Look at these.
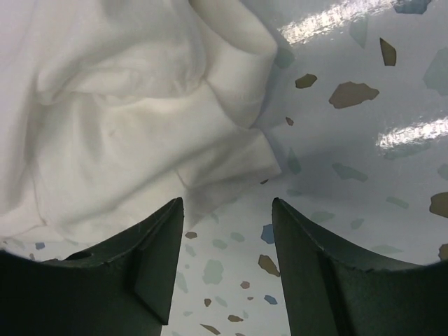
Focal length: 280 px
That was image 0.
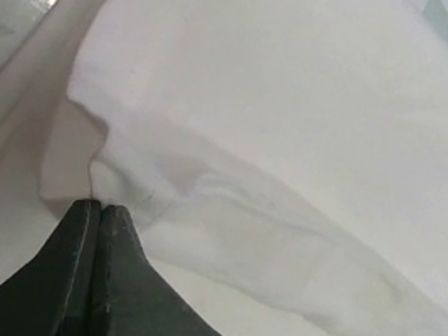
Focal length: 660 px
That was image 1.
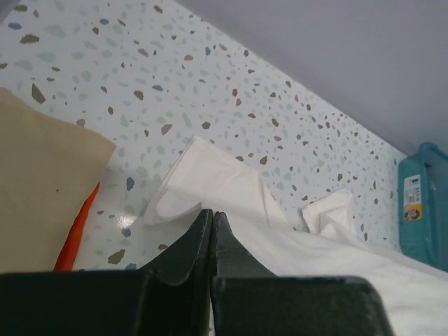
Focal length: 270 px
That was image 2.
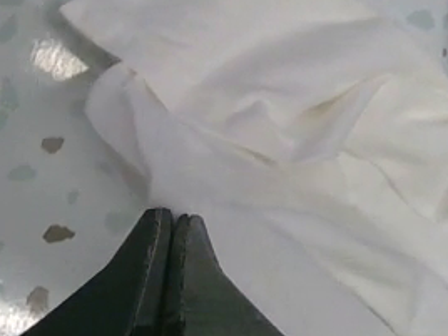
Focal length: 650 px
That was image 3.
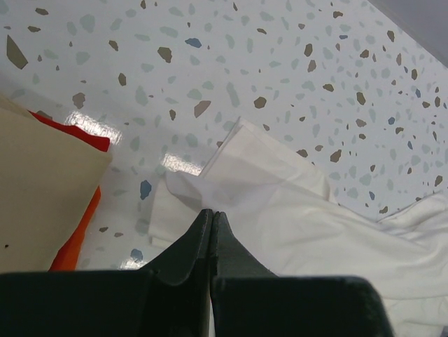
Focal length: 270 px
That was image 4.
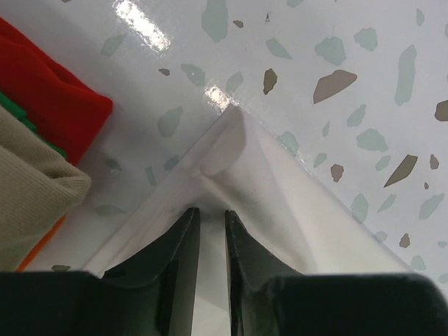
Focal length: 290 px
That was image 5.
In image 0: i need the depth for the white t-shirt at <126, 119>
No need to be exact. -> 15 centimeters
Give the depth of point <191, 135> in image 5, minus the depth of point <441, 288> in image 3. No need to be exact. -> -24 centimeters
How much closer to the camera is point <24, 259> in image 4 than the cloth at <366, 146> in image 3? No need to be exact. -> 19 centimeters
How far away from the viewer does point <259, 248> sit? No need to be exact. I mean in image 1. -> 21 centimeters
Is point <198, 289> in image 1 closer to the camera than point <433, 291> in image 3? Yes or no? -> yes
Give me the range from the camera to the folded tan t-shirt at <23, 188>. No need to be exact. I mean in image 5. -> 7 centimeters
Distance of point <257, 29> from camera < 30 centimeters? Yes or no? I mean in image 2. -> no
